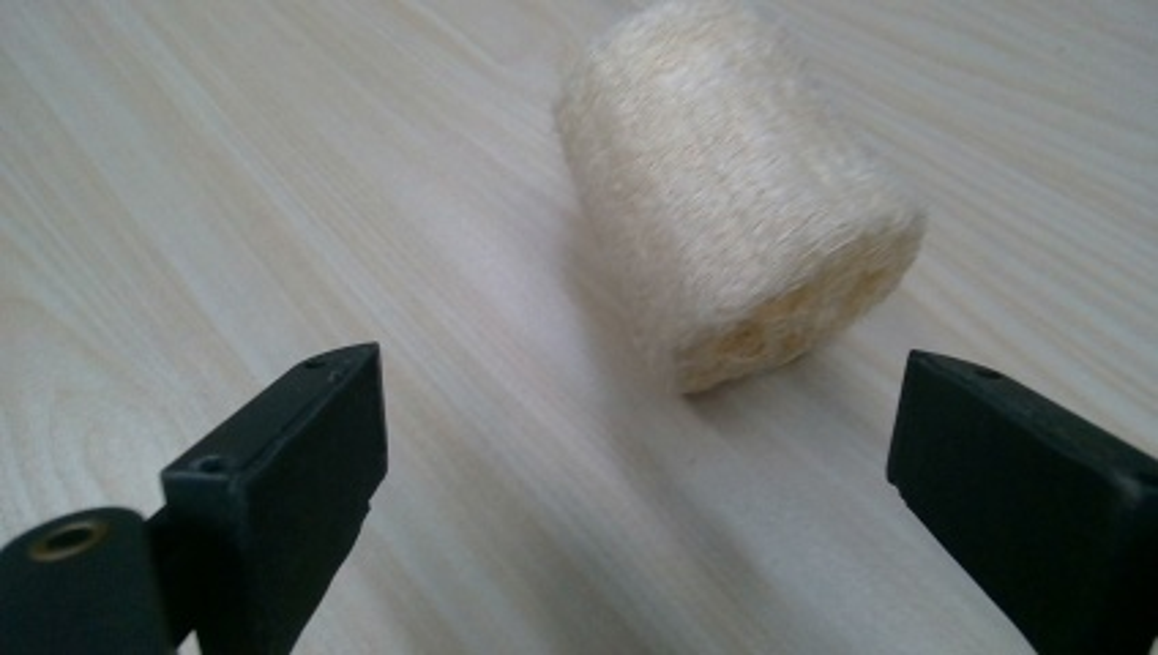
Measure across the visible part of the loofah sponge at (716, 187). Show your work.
Real span ≈ 5.2 cm
Edge pixels: (612, 270), (820, 106)
Span in the image = √((820 − 612)² + (270 − 106)²) = 265 px
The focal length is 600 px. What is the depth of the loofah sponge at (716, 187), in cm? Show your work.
Depth = focal length × real span / span in the image = 600 × 5.2 / 265 = 11.8 cm
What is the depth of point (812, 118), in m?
0.114
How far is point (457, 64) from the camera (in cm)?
20.8
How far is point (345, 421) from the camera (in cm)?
7.7
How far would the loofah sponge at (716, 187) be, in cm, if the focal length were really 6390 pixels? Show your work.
Depth = focal length × real span / span in the image = 6390 × 5.2 / 265 = 125.4 cm
